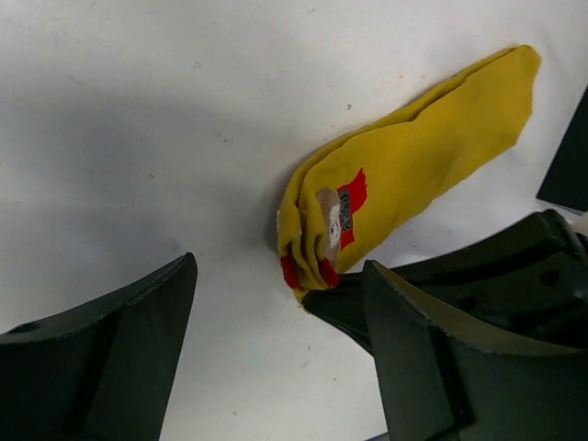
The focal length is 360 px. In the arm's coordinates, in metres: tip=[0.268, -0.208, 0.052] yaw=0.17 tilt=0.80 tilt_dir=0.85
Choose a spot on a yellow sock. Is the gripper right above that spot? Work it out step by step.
Yellow sock: pixel (414, 175)
Going straight down, the gripper lands at: (227, 230)
Error right in the picture ≈ 0.134 m
Error up in the picture ≈ 0.010 m
Picture right, in the arm's axes = (cos(yaw), sin(yaw)) = (cos(0.17), sin(0.17)) = (0.986, 0.169)
Picture up, in the arm's axes = (-sin(yaw), cos(yaw)) = (-0.169, 0.986)
Move = error right × picture right + error up × picture up = 0.134 × (0.986, 0.169) + 0.010 × (-0.169, 0.986) = (0.130, 0.033) m
Goal = tip + move = (0.268, -0.208) + (0.130, 0.033) = (0.398, -0.175) m
Distance to move = √(0.130² + 0.033²) = 0.134 m
Lined up (within 0.02 m)? 0.134 ≥ 0.02, so no
